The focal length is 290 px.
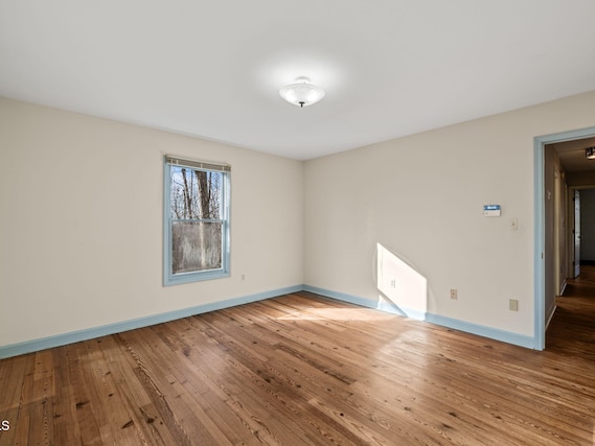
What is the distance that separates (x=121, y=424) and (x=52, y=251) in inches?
82.6

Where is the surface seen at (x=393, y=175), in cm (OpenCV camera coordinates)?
(138, -67, 408)

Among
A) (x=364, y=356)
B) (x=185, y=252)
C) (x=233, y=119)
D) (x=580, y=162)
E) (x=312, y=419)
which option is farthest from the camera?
(x=580, y=162)

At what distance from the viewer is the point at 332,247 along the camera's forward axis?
16.5 ft

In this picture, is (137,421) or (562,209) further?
(562,209)

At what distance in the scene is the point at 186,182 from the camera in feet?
13.7

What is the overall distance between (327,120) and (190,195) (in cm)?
220

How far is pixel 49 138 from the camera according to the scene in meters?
3.10

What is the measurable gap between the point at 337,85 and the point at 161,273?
311cm

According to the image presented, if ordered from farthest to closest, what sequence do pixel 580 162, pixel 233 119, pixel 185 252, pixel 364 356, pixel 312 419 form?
pixel 580 162 → pixel 185 252 → pixel 233 119 → pixel 364 356 → pixel 312 419

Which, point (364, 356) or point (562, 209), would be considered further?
point (562, 209)

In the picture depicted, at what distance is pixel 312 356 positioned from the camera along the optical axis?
280 centimetres

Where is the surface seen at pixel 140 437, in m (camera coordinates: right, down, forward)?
(-0.94, 1.29, 1.79)

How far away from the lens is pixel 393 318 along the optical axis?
3874mm

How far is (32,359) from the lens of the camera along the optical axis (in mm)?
2840

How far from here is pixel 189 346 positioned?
3092 millimetres

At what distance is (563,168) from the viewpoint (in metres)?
5.39

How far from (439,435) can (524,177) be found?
102 inches

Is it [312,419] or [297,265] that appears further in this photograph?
[297,265]

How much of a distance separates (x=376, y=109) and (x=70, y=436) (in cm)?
355

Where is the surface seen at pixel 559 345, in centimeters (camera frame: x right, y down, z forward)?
(272, 127, 290)

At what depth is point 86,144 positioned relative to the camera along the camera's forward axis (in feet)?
10.8

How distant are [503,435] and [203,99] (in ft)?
11.5
